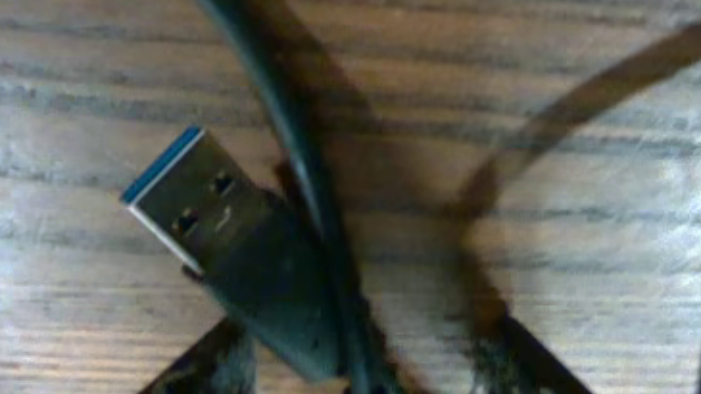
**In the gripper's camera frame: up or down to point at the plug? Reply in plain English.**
In the wrist camera frame, the gripper points at the plug by going up.

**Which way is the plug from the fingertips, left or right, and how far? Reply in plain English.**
Taken left-right from the claw, the plug is located 1.9 centimeters left.

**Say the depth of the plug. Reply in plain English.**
The plug sits 7.9 centimeters from the camera.

